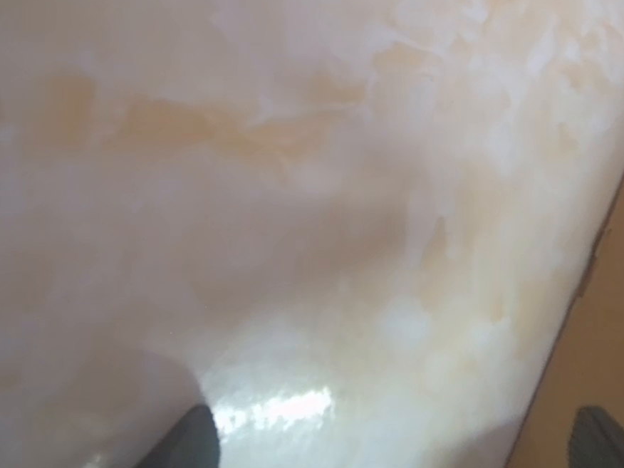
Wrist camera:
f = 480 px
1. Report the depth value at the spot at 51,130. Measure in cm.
Maybe 8.4 centimetres.
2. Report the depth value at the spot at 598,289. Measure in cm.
Maybe 14.7 centimetres.
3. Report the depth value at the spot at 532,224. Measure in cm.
Maybe 13.7 centimetres.
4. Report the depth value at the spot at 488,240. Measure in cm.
Maybe 13.1 centimetres.
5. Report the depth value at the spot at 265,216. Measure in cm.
Maybe 10.3 centimetres.
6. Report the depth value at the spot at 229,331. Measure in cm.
Maybe 10.6 centimetres.
